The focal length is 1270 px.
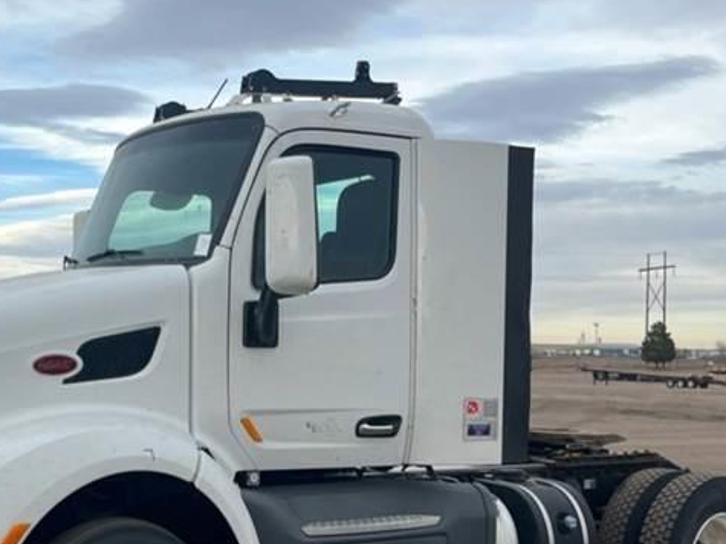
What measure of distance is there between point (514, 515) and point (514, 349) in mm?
1038

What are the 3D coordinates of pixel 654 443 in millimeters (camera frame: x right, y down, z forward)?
(5698, 3387, 25261)

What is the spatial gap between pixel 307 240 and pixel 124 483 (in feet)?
4.74

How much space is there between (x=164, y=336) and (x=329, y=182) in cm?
140

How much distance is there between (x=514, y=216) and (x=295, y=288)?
6.58 feet

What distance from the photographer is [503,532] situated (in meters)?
7.46

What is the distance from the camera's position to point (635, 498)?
8.29 meters

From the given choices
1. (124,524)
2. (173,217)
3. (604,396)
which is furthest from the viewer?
(604,396)

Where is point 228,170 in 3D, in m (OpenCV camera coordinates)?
(-0.70, -0.53, 6.62)

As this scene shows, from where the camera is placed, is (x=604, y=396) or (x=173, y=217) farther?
(x=604, y=396)

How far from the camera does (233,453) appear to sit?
6.30 meters

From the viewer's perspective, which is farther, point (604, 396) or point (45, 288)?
point (604, 396)

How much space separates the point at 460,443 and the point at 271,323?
156 centimetres

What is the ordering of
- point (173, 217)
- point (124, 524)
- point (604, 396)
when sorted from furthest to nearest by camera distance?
1. point (604, 396)
2. point (173, 217)
3. point (124, 524)

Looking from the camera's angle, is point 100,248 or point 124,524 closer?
point 124,524

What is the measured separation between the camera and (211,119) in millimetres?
6965

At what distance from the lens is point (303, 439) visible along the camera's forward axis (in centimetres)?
659

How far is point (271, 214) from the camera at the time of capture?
6.04 meters

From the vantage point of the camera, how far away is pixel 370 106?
23.6ft

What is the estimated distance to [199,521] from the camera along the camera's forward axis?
6.31 meters

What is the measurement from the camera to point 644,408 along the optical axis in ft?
117

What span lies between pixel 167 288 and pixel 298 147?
115 centimetres

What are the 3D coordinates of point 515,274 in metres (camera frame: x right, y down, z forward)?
(0.90, 0.02, 7.61)
